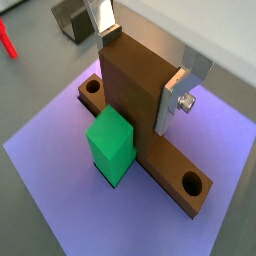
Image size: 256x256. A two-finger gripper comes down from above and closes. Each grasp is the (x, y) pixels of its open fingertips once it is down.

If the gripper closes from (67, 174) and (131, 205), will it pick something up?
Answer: No

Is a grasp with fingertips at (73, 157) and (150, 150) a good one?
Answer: Yes

